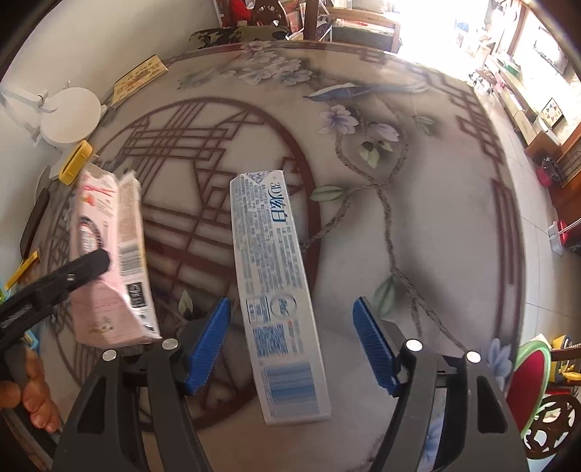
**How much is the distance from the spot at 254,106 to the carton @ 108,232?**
21.4 centimeters

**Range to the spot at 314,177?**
19.1 centimeters

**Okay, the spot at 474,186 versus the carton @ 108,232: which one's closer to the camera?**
the carton @ 108,232

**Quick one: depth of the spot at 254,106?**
23.4 centimeters

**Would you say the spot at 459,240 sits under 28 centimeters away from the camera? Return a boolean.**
true

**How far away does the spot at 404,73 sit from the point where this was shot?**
24.9 centimeters

